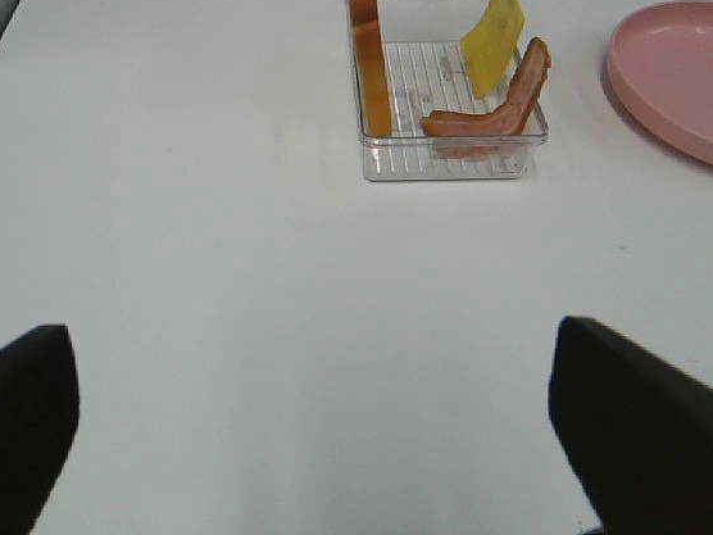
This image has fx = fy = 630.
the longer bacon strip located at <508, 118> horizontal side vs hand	Right
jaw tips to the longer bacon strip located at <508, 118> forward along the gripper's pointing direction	37.9 cm
